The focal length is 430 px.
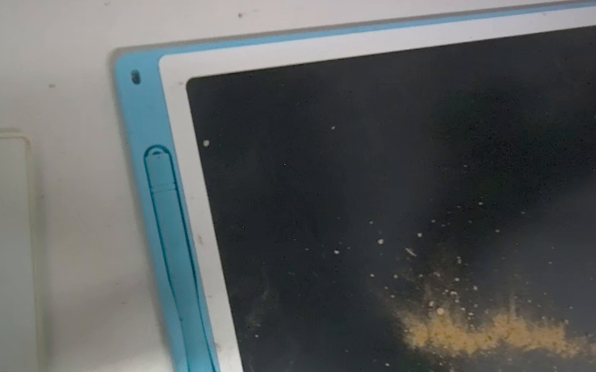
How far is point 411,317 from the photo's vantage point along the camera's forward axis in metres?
0.196

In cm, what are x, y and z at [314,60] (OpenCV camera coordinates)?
(0.4, -4.7, 18.9)

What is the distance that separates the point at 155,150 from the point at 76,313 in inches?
2.39

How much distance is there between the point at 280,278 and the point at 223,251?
2.5 centimetres

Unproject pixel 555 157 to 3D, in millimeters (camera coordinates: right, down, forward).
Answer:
(121, -10, 251)

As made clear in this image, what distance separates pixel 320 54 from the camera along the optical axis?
191mm

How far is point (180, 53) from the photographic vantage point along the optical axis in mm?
161

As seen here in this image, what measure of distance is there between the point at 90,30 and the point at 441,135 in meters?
0.154

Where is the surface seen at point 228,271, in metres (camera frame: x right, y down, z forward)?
(-0.026, 0.030, 0.159)

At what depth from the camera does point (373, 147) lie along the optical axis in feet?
0.651

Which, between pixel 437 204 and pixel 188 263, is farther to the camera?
pixel 437 204

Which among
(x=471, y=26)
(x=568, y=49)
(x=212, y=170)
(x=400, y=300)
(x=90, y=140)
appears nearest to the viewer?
(x=90, y=140)

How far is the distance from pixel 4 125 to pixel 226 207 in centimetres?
8.1

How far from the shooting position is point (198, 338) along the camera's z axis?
149 millimetres

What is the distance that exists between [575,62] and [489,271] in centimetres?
11.6

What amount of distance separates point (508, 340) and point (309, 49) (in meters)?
0.154

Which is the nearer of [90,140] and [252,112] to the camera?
[90,140]

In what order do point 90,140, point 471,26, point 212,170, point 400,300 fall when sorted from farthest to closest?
point 471,26
point 400,300
point 212,170
point 90,140

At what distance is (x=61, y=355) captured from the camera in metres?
0.126

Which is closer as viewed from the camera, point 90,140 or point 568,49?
point 90,140

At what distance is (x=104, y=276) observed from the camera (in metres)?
0.136

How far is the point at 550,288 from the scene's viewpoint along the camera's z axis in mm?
238

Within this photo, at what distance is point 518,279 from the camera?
0.751 feet
